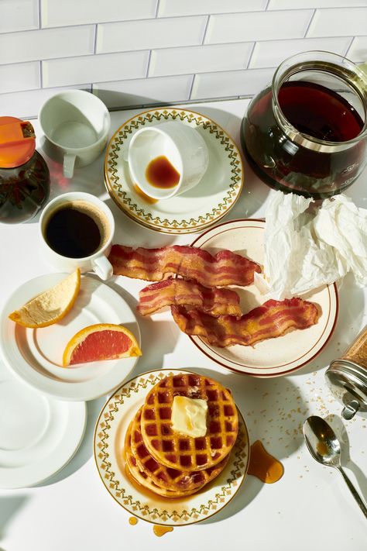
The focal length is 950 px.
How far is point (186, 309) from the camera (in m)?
1.09
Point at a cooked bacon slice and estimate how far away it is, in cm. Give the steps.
Position in the image: (183, 265)
Edge pixels: (108, 259), (260, 270)
Size in the image = sqrt((260 - 108)**2 + (270 - 259)**2) = 152 px
Physical size ~ 17.5 cm
Distance from the camera = focal length * physical size / size in the image = 950 * 17.5 / 152 = 109.4 cm
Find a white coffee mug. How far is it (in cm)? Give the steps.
Position in the image: (74, 129)
Edge pixels: (70, 177), (77, 90)
Size in the image = sqrt((77 - 70)**2 + (177 - 90)**2) = 87 px
Physical size ~ 10.1 cm
Distance from the camera = focal length * physical size / size in the image = 950 * 10.1 / 87 = 110.3 cm
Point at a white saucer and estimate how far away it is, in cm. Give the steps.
Position in the image: (194, 198)
Edge pixels: (104, 167), (242, 184)
Size in the image = sqrt((242 - 104)**2 + (184 - 167)**2) = 139 px
Physical size ~ 16.3 cm
Distance from the camera = focal length * physical size / size in the image = 950 * 16.3 / 139 = 111.4 cm
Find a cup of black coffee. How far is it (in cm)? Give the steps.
Position in the image: (77, 233)
Edge pixels: (60, 195), (101, 278)
Size in the image = sqrt((101 - 60)**2 + (278 - 195)**2) = 93 px
Physical size ~ 10.3 cm
Distance from the camera = focal length * physical size / size in the image = 950 * 10.3 / 93 = 105.2 cm
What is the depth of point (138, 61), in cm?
108.2
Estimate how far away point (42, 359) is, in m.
1.06
